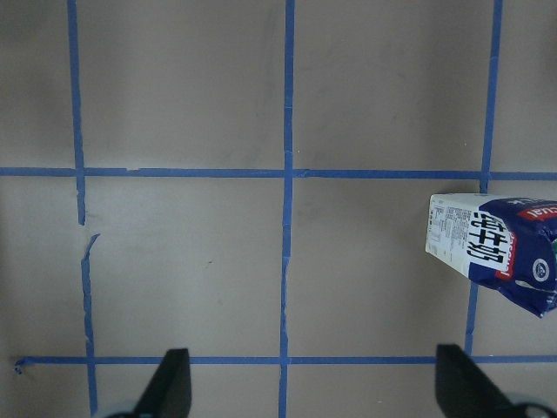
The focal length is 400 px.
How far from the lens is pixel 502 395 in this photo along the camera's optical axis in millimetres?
112

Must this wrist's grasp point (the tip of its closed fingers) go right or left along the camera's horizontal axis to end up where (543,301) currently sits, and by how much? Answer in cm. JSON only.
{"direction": "right", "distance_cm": 18.9}

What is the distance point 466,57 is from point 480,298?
0.969ft

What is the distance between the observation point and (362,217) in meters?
0.495

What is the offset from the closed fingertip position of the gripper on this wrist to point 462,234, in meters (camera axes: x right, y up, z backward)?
(0.172, 0.032, -0.249)

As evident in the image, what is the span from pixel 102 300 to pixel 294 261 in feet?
0.800

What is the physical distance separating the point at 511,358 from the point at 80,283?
1.841 ft

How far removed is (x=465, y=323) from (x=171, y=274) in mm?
378

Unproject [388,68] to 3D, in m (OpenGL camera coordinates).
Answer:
(0.125, 0.163, -0.468)

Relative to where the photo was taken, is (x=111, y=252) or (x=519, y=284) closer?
(x=519, y=284)

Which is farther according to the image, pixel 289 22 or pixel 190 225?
pixel 190 225

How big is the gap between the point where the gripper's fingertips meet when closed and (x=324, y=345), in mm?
381

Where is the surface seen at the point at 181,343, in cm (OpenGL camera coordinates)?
(-12.6, -17.1, -51.5)

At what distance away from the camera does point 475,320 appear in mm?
520

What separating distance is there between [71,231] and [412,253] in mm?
418

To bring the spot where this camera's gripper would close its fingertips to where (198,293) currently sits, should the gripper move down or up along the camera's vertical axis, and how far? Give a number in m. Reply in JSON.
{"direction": "down", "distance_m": 0.047}

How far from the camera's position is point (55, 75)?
459 millimetres

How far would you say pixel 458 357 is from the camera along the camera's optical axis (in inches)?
5.21

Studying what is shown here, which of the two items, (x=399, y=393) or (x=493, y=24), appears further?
(x=399, y=393)

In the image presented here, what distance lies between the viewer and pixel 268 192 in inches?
19.18

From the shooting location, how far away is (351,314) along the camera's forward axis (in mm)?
515

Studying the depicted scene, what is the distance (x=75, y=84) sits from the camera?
461 millimetres

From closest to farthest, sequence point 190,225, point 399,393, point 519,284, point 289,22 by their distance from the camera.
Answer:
point 519,284
point 289,22
point 190,225
point 399,393

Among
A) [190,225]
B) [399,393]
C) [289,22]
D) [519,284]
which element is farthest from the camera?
[399,393]

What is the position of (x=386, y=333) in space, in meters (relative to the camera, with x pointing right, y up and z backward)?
(0.137, -0.159, -0.520)

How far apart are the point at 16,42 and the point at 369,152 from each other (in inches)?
16.59

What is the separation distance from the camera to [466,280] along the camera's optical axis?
0.511 m
